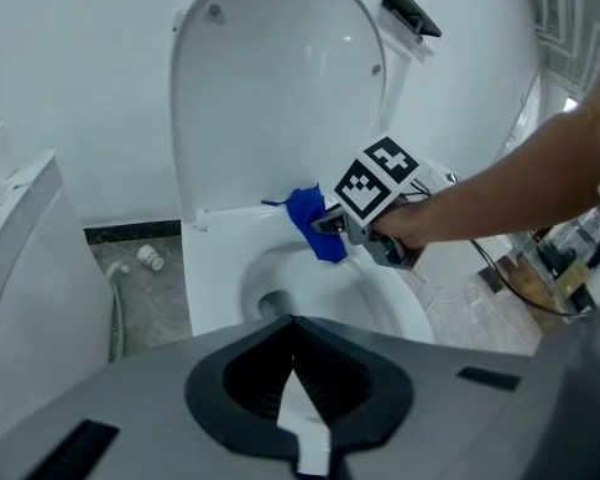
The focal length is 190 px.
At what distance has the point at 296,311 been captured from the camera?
1.547ft

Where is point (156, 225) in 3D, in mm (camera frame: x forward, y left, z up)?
(633, 576, 50)

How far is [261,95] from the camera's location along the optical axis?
0.678 feet

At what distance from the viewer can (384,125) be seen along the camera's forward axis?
72.7 centimetres

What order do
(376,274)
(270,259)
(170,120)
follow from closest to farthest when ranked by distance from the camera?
(170,120) → (376,274) → (270,259)

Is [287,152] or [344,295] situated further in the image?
[344,295]

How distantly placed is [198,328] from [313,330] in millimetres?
171

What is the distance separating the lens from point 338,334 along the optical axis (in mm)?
84

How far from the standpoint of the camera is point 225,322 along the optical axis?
208 millimetres

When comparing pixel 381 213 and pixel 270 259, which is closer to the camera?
pixel 381 213

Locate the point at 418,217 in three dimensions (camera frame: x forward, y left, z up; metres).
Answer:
(0.204, -0.143, 0.026)

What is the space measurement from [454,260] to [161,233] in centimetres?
139.4

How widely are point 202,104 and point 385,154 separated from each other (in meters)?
0.22

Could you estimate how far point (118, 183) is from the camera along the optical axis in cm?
46.4

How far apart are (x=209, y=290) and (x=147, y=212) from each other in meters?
0.62

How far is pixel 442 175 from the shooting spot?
746 mm

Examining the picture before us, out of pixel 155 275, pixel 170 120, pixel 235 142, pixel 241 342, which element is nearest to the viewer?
pixel 241 342

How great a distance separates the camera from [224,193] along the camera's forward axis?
0.28m

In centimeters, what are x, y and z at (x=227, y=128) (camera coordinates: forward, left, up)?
(21.1, 9.6, 14.8)

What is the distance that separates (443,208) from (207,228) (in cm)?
32.5

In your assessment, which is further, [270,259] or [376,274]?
[270,259]

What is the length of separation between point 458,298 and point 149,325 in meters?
1.50

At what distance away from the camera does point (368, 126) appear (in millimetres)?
313
